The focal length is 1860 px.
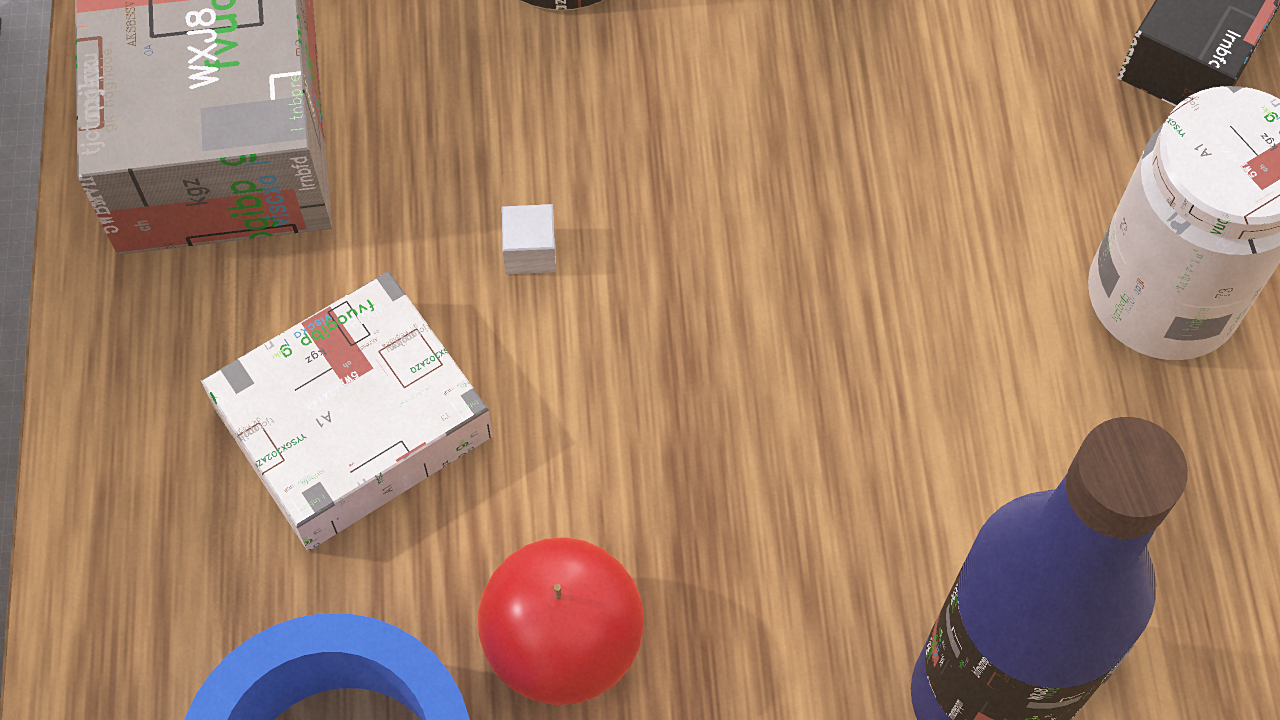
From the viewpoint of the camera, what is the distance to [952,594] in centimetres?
63.1

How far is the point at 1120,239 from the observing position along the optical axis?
742 millimetres

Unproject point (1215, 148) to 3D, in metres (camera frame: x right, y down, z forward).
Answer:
(0.215, -0.079, 0.692)

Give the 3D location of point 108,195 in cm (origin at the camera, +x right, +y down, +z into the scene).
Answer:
(-21.8, -6.7, 76.0)

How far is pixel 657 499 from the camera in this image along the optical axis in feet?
2.48

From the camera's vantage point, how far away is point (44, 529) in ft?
2.46

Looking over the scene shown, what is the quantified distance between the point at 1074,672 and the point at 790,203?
0.958 ft

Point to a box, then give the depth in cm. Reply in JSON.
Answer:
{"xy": [348, 409], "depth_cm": 74.0}

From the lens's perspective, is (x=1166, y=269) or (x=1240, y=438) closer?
(x=1166, y=269)

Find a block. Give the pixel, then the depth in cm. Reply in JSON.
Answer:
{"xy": [528, 239], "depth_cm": 78.3}

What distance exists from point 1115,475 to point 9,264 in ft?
3.86

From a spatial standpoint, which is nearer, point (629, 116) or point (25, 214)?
point (629, 116)

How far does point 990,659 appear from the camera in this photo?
1.988 ft

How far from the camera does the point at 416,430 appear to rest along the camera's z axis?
0.74 metres

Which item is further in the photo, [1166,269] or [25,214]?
[25,214]

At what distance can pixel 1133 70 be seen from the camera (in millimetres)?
834

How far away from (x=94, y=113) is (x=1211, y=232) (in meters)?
0.44

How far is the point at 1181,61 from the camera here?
0.81 m

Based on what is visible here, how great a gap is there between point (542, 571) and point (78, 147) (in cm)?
26.1
